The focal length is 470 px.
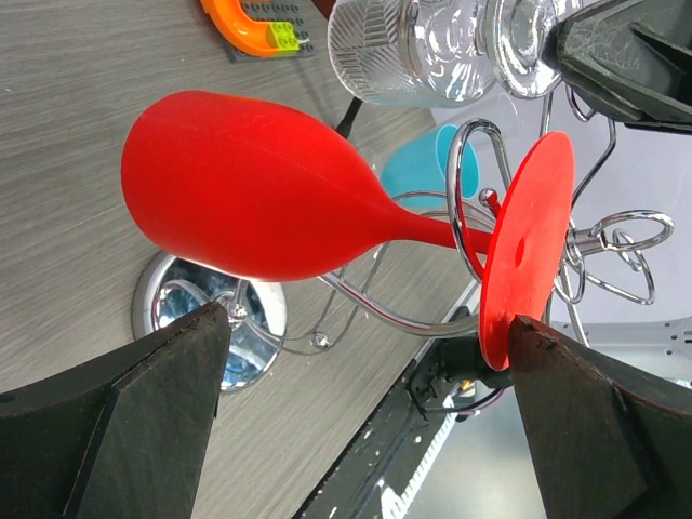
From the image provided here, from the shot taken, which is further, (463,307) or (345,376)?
(463,307)

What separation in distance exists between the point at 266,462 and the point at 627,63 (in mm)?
431

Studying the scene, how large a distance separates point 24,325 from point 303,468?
28.4cm

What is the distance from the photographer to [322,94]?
1.977ft

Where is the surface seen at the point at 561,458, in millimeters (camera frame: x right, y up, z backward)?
(49, -45, -102)

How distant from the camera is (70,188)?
375mm

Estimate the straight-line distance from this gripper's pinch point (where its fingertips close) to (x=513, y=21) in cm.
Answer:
12.5

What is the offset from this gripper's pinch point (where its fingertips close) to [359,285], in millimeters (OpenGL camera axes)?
(10, -15, -440)

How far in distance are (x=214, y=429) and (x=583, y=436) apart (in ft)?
1.27

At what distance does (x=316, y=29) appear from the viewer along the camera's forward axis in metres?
0.61

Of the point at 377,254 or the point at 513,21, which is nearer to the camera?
the point at 513,21

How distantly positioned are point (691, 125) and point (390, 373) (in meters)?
0.46

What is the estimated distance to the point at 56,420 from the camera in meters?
0.07

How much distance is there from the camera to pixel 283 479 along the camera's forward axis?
463 millimetres

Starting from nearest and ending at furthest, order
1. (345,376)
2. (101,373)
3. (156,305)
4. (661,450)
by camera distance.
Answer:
(661,450) → (101,373) → (156,305) → (345,376)

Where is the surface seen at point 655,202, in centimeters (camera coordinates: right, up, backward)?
(48.8, 9.0, -69.8)

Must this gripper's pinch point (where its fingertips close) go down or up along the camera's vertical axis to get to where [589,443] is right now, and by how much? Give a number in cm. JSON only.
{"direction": "down", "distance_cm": 1.8}

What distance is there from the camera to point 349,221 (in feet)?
0.53

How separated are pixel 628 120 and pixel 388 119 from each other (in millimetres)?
492

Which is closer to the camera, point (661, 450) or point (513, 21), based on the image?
point (661, 450)

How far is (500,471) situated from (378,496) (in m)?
0.30

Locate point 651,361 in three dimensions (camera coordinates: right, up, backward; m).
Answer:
(0.337, -0.113, -0.489)

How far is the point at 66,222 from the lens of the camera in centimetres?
36.9

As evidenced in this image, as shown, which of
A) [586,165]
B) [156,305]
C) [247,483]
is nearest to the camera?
[156,305]

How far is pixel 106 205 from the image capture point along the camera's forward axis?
39.2 centimetres

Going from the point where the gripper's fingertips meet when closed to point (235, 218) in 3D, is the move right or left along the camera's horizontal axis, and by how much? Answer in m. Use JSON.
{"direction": "left", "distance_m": 0.048}

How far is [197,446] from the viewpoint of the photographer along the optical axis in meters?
0.12
